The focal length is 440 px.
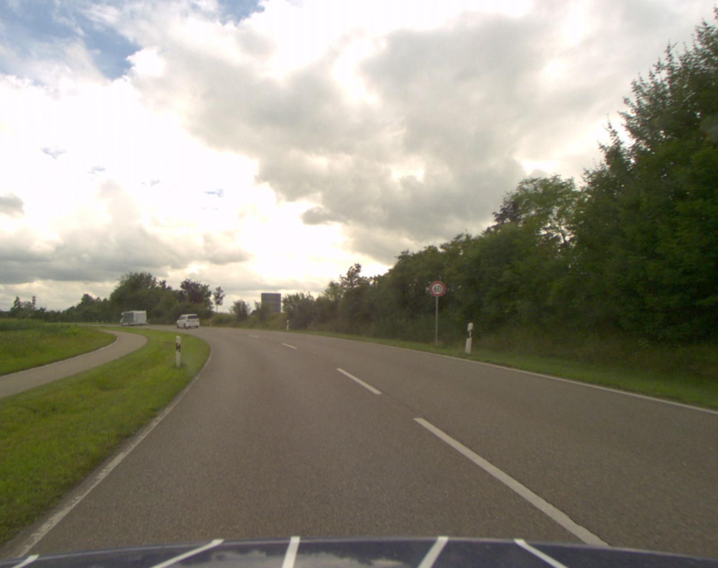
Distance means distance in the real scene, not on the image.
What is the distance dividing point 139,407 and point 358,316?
24.2m

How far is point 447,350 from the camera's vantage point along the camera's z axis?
57.9 ft

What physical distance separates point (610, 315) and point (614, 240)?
2.31m

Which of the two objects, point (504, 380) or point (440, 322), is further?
point (440, 322)

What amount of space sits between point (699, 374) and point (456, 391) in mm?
5520

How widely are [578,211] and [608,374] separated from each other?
24.1 feet

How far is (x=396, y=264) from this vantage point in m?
28.0

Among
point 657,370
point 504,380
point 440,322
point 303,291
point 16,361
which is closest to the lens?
point 504,380

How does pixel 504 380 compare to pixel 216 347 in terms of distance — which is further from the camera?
pixel 216 347

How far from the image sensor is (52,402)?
8.45 meters

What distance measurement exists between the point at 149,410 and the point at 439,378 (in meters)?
6.57

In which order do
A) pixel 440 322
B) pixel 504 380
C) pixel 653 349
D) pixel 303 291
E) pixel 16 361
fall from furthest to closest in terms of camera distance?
pixel 303 291 → pixel 440 322 → pixel 16 361 → pixel 653 349 → pixel 504 380

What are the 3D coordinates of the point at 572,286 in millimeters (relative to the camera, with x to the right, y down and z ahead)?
(6572, 169, 15041)

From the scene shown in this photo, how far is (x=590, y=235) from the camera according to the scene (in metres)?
14.6

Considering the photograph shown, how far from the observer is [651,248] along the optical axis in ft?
37.6

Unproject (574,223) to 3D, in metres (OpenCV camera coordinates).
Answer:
(6.35, -1.74, 14.57)

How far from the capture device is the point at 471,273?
21.9 metres

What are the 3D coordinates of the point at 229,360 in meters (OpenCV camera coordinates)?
(-5.00, 2.92, 15.77)

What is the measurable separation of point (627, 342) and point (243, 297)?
5273cm

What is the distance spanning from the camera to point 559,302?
1566 centimetres

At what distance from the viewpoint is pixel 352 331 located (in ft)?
106

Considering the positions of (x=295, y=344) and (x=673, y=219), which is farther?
(x=295, y=344)

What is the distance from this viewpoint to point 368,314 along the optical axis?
31.9 m
